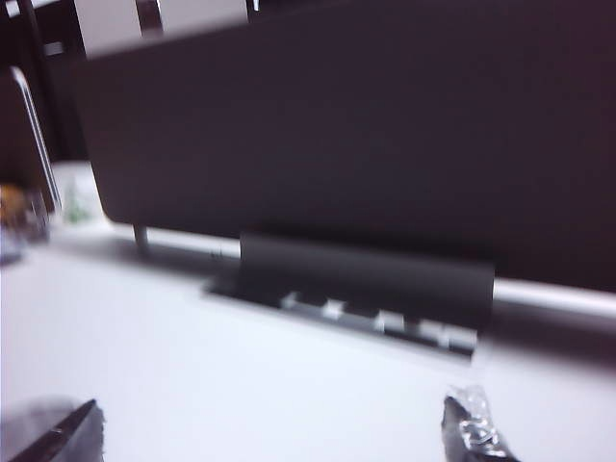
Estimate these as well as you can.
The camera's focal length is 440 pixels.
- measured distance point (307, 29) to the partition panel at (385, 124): 14.6 cm
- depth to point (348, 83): 50.8 cm
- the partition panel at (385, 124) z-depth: 50.0 cm
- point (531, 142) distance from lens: 42.5 cm
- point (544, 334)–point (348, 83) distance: 34.0 cm
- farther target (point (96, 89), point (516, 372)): Point (96, 89)
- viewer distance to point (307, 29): 51.5 cm
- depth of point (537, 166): 42.9 cm
